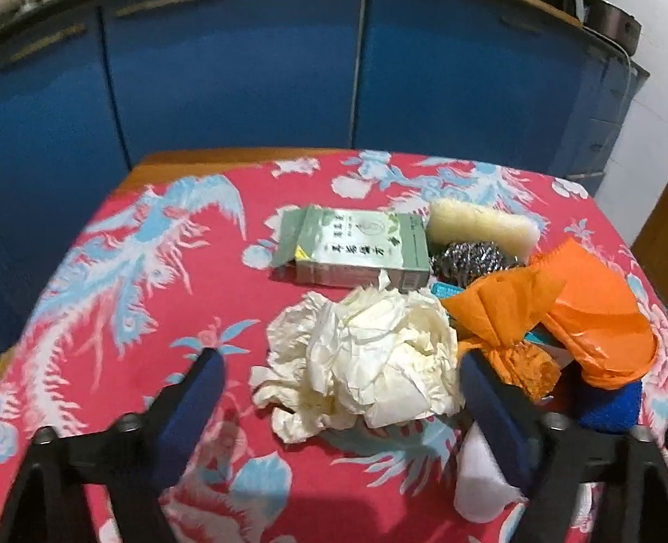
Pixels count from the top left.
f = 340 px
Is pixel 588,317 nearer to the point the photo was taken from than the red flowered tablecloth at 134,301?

yes

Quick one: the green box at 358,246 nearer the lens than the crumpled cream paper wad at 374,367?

no

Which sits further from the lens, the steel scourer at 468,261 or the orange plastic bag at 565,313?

the steel scourer

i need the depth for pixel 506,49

52.0 cm

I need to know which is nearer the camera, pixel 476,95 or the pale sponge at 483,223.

the pale sponge at 483,223

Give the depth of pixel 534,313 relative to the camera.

13.3 cm

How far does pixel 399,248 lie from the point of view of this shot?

21.7 cm

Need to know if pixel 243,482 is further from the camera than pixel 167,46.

no

